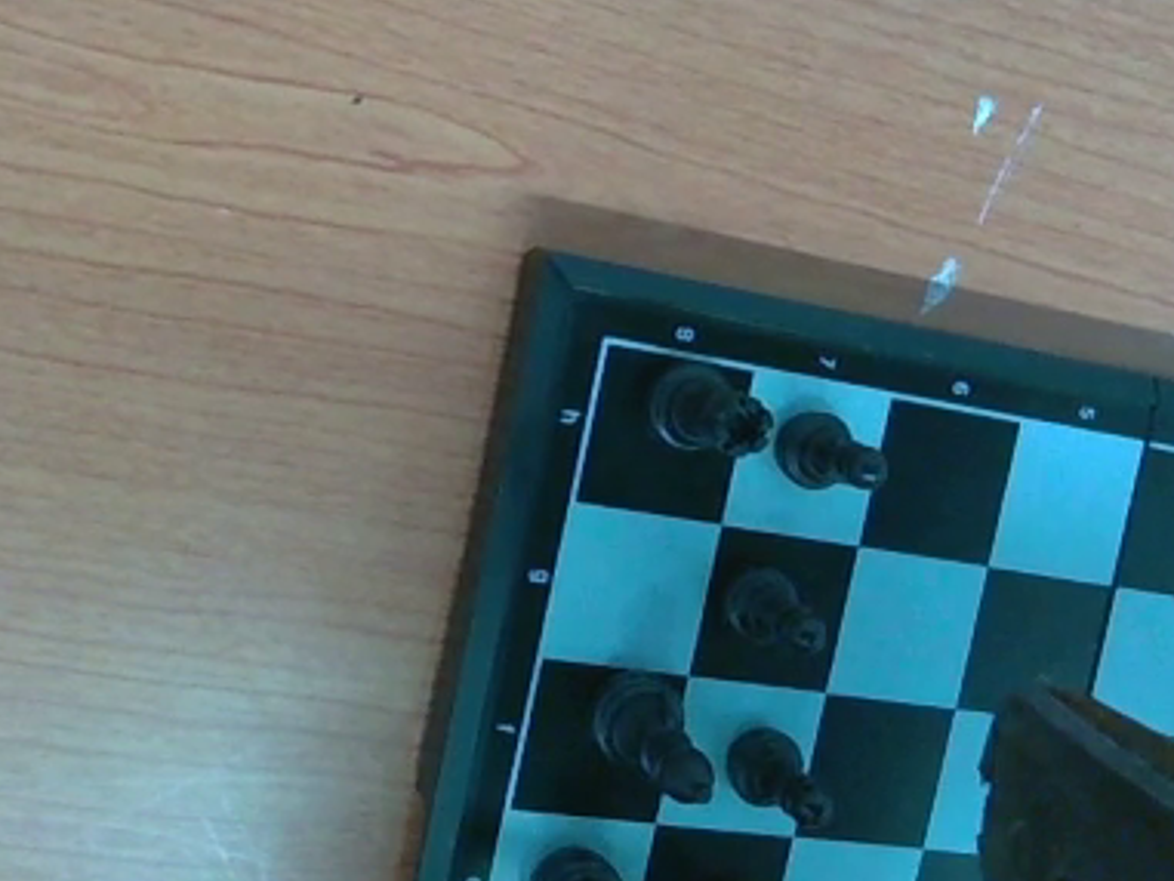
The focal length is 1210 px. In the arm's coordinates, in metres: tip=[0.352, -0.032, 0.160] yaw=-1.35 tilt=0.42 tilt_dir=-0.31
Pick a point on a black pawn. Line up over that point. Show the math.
Black pawn: at (639, 710)
Where the gripper would land: (267, 448)
Error right in the image ≈ 0.069 m
Error up in the image ≈ -0.050 m
Image right, in the arm's axes = (cos(yaw), sin(yaw)) = (cos(-1.35), sin(-1.35)) = (0.219, -0.976)
Image up, in the arm's axes = (-sin(yaw), cos(yaw)) = (0.976, 0.219)
Move = error right * image right + error up * image up = 0.069 * (0.219, -0.976) + (-0.050) * (0.976, 0.219) = (-0.034, -0.078) m
New position = tip + move = (0.352, -0.032) + (-0.034, -0.078) = (0.318, -0.110) m
Distance to move = sqrt((-0.034)^2 + (-0.078)^2) = 0.085 m
Lined up already (within 0.02 m)? 0.085 >= 0.02, so no
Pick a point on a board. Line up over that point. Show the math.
Board: at (1147, 540)
Where the gripper would land: (267, 448)
Error right in the image ≈ 0.190 m
Error up in the image ≈ -0.025 m
Image right, in the arm's axes = (cos(yaw), sin(yaw)) = (cos(-1.35), sin(-1.35)) = (0.219, -0.976)
Image up, in the arm's axes = (-sin(yaw), cos(yaw)) = (0.976, 0.219)
Move = error right * image right + error up * image up = 0.190 * (0.219, -0.976) + (-0.025) * (0.976, 0.219) = (0.017, -0.191) m
New position = tip + move = (0.352, -0.032) + (0.017, -0.191) = (0.369, -0.223) m
Distance to move = sqrt(0.017^2 + (-0.191)^2) = 0.192 m
Lined up already (within 0.02 m)? 0.192 >= 0.02, so no
